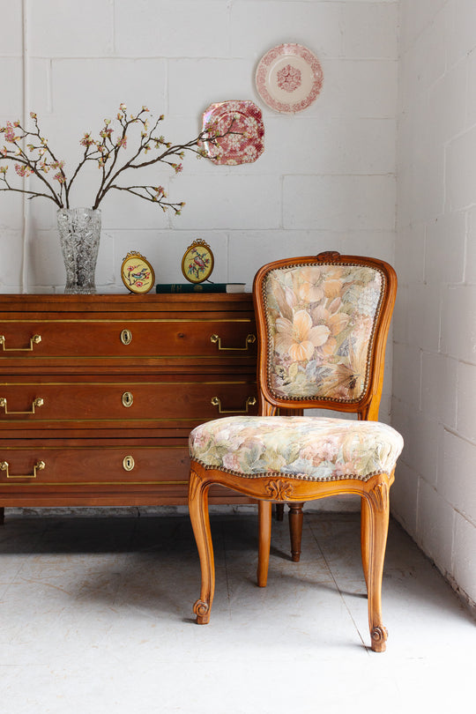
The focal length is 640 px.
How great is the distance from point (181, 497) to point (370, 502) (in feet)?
2.72

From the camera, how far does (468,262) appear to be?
2037 mm

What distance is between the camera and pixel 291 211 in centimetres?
283

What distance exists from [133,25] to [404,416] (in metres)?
2.03

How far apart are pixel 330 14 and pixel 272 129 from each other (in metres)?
0.54

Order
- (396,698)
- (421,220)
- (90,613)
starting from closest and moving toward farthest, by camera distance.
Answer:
(396,698) → (90,613) → (421,220)

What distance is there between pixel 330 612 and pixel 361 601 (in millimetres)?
128

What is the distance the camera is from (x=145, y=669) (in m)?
1.69

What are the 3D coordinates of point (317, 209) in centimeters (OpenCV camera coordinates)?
(35, -65, 283)

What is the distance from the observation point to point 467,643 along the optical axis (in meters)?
1.82

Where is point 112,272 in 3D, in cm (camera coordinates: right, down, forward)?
(-55, -37, 283)

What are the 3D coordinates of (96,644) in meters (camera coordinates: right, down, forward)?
(-0.40, 0.81, 1.82)

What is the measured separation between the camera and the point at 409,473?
2674mm

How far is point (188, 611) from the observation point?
2004mm

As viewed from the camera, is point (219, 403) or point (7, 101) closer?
point (219, 403)

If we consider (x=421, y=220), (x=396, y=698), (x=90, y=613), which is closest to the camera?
(x=396, y=698)

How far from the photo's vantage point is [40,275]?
2.83m

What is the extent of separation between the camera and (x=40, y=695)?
1578 mm

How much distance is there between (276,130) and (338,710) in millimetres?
2226

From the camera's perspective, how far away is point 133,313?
2.25 metres

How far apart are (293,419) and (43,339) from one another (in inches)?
36.7

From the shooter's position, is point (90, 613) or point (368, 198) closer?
point (90, 613)

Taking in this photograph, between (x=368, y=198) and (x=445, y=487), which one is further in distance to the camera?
(x=368, y=198)
